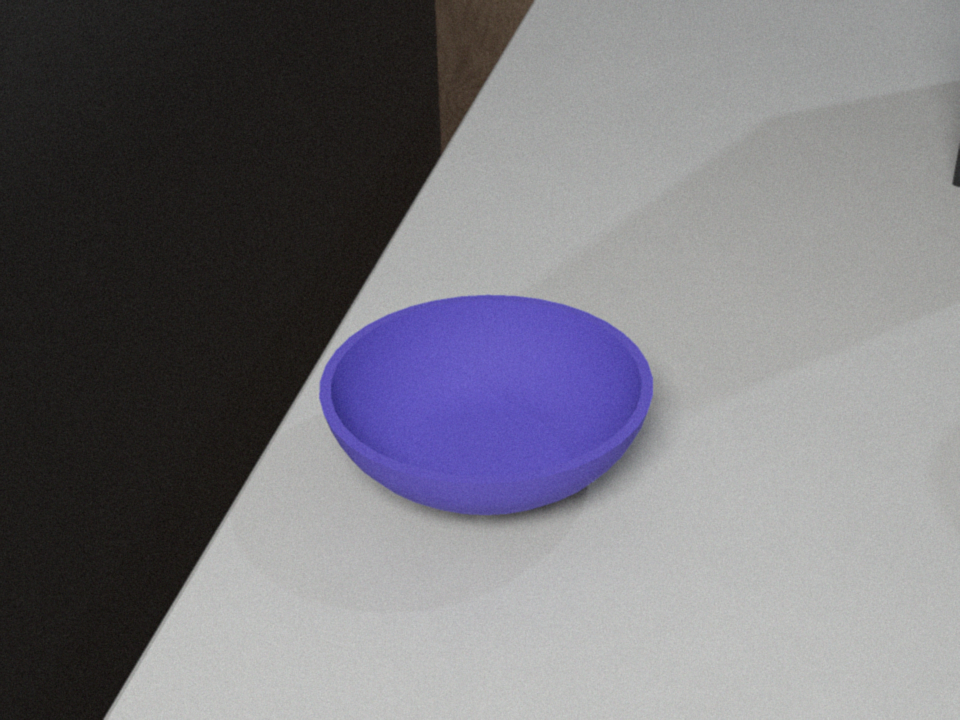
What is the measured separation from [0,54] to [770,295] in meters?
0.271

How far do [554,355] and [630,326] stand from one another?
0.154ft

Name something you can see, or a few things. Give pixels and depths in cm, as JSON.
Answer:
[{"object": "bowl", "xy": [486, 401], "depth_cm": 38.7}]

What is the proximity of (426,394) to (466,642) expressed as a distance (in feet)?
0.298

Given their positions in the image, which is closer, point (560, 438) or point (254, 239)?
point (560, 438)

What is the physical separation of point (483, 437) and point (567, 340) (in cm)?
3.7

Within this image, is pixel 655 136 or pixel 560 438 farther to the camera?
pixel 655 136

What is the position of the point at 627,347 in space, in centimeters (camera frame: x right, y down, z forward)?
(3.9, -0.3, 36.8)

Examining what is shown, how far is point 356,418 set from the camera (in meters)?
0.366

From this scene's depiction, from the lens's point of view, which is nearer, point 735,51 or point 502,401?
point 502,401

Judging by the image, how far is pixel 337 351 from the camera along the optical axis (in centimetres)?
37.0

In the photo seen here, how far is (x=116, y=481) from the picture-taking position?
0.593 metres

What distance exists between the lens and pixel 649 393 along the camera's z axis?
35.0 cm

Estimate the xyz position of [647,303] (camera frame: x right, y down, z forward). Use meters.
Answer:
(0.053, -0.018, 0.437)

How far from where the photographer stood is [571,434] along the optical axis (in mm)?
373

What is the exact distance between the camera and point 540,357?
1.277 ft

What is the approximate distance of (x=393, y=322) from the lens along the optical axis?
38.3 centimetres

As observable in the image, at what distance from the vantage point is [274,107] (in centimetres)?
72.5
